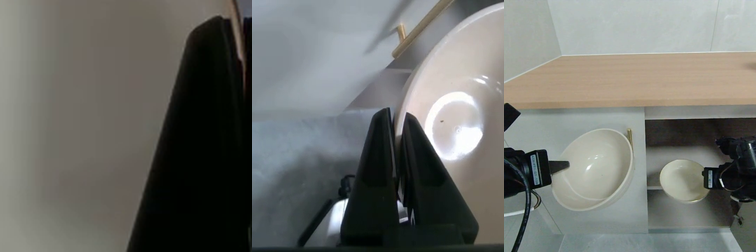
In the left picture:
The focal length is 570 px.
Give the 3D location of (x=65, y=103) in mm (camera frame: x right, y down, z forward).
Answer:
(-17, -7, 169)

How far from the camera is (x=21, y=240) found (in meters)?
0.172

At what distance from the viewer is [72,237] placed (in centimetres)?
16.8

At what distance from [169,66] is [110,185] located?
0.037 m

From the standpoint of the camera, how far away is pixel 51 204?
17.0 cm

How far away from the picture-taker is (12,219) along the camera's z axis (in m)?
0.173

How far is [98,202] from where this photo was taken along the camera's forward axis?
0.541ft

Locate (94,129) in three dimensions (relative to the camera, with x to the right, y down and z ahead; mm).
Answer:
(-9, 1, 165)

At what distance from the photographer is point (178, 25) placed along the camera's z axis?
147 mm

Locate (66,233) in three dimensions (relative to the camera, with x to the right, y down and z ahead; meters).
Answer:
(-0.016, 0.030, 0.169)

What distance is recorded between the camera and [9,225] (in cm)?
17.3

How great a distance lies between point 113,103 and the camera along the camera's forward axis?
162mm

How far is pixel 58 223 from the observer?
169mm
